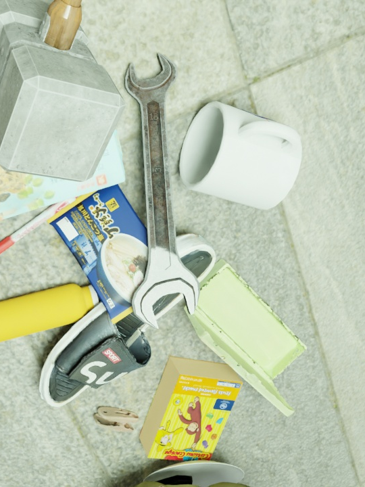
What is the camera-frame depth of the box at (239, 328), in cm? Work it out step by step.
Edges: (195, 308), (293, 410)
True size across the view ~ 17.0 cm
Apparent size = sqrt((293 - 195)**2 + (410 - 308)**2) = 141 px
Focal length ~ 620 px
Distance = focal length * true size / apparent size = 620 * 17.0 / 141 = 74.8 cm
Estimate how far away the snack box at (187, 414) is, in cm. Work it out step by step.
Edges: (208, 361), (171, 459)
True size across the view ~ 13.5 cm
Apparent size = sqrt((208 - 171)**2 + (459 - 361)**2) = 105 px
Distance = focal length * true size / apparent size = 620 * 13.5 / 105 = 79.7 cm
